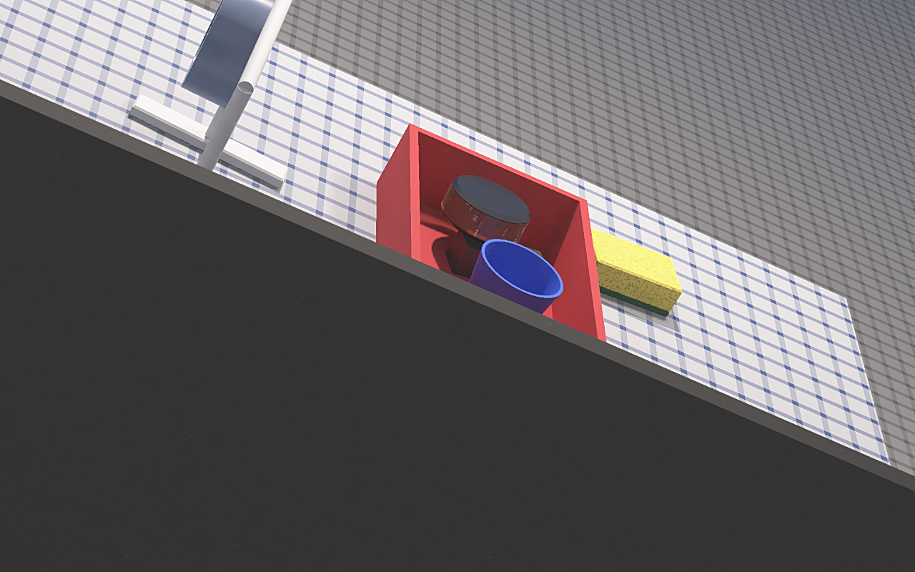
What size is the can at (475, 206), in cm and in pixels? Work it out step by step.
Physical size ≈ 8.4 cm
Endpoints: (447, 192), (524, 230)
Size in the image = sqrt((524 - 447)^2 + (230 - 192)^2) = 86 px
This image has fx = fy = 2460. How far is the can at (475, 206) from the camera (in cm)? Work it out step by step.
Depth = focal length * physical size / size in the image = 2460 * 8.4 / 86 = 240.3 cm
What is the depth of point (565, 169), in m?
4.729
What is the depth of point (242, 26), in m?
2.179
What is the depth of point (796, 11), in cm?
613.0
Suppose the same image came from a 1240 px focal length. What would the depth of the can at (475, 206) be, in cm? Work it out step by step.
Depth = focal length * physical size / size in the image = 1240 * 8.4 / 86 = 121.1 cm
